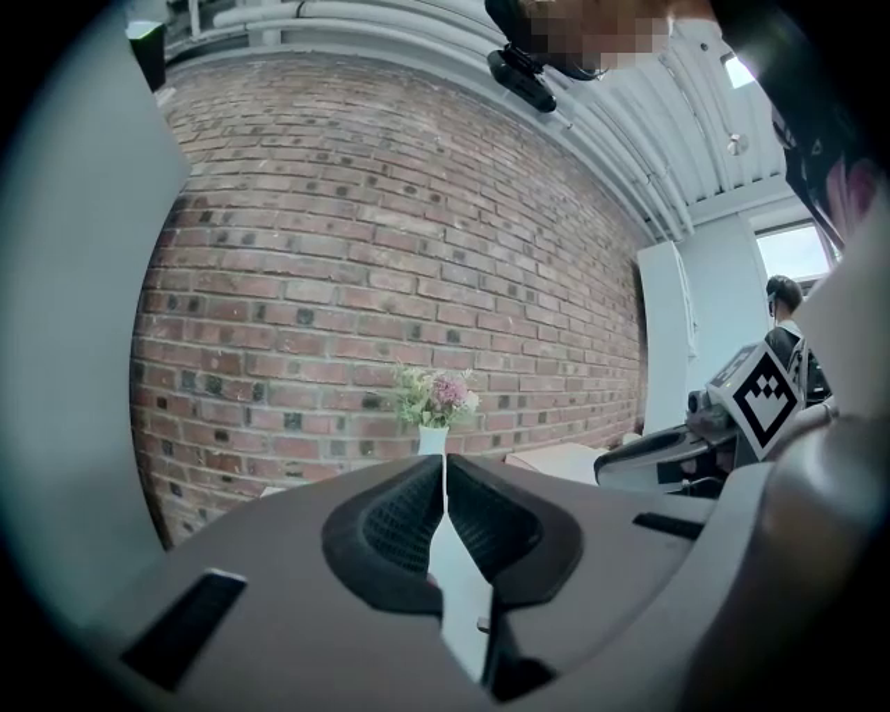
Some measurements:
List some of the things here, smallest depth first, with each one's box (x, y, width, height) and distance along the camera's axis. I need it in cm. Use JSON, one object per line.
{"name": "flower bouquet", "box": [395, 366, 83, 89], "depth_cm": 39.0}
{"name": "white flower vase", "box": [417, 426, 32, 29], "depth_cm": 39.5}

